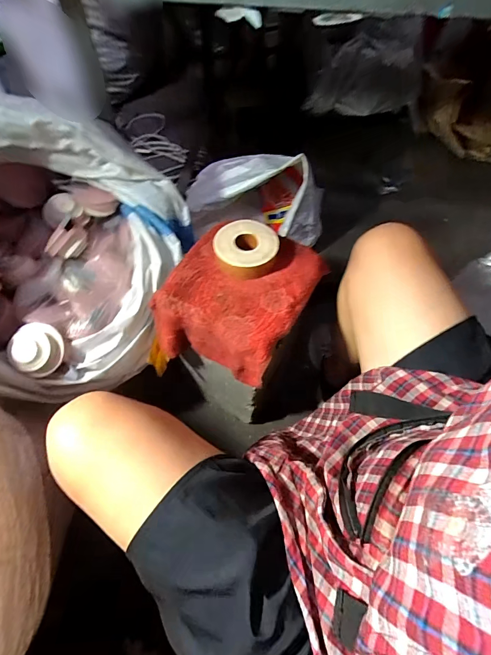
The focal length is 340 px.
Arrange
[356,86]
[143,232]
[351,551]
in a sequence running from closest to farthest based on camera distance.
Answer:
1. [351,551]
2. [143,232]
3. [356,86]

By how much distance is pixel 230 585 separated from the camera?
29.0cm

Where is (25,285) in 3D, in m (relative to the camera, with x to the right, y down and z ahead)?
(-0.381, -0.072, 0.594)

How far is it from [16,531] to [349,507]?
34.9 centimetres

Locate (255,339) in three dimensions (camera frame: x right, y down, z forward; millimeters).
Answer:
(14, 17, 484)

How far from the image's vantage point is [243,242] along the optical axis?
1.792 ft

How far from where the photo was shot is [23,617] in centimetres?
34.1

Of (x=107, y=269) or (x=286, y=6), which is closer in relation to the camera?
(x=286, y=6)

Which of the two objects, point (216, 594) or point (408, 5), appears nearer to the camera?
point (216, 594)

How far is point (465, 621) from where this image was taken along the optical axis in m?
0.144

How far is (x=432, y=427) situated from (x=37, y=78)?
2.342 meters

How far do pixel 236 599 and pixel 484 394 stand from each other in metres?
0.259

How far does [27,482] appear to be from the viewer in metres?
0.431

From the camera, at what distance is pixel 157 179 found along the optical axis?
0.642 m

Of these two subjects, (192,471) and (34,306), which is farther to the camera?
(34,306)

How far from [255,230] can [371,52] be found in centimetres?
113.0

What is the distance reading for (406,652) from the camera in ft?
0.541

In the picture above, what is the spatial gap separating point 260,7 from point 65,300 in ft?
1.739

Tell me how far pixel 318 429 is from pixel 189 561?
0.334m

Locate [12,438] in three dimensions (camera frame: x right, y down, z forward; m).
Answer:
(-0.307, 0.146, 0.451)

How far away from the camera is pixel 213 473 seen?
0.341m

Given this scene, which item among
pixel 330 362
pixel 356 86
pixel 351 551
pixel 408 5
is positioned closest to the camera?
pixel 351 551

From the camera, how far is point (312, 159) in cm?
153.8
